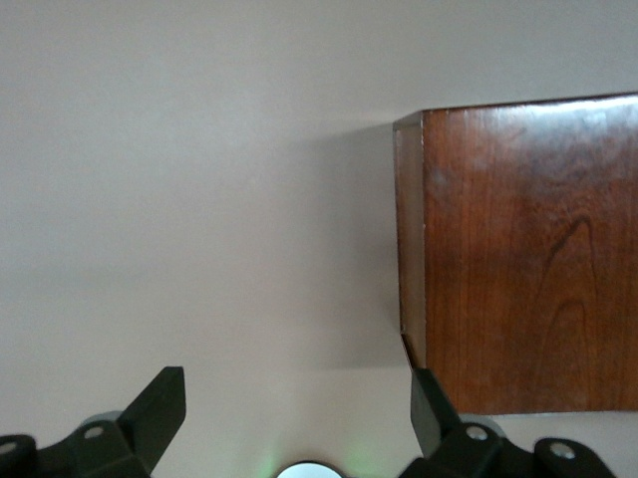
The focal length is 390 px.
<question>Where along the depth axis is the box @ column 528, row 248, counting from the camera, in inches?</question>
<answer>15.4 inches.</answer>
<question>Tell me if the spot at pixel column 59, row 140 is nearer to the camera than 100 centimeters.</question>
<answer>Yes.</answer>
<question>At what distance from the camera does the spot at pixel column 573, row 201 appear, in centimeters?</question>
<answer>37.8 centimeters.</answer>
